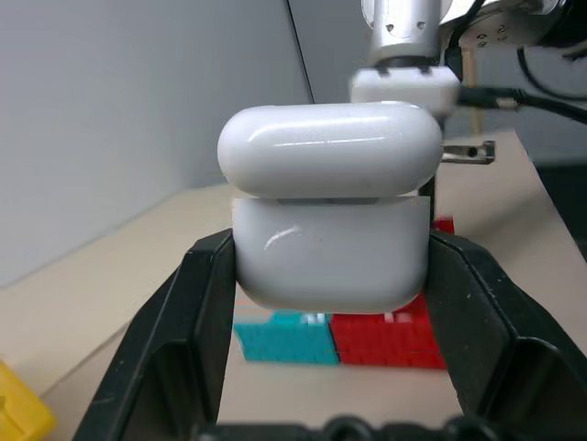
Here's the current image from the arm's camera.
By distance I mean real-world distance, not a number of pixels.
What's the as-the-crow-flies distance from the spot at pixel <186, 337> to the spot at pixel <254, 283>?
~3.2 centimeters
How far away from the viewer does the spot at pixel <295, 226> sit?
~8.8 centimeters
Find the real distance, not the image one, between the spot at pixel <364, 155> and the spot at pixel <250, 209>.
~3.1 centimeters
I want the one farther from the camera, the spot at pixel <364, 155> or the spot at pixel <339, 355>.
The spot at pixel <339, 355>
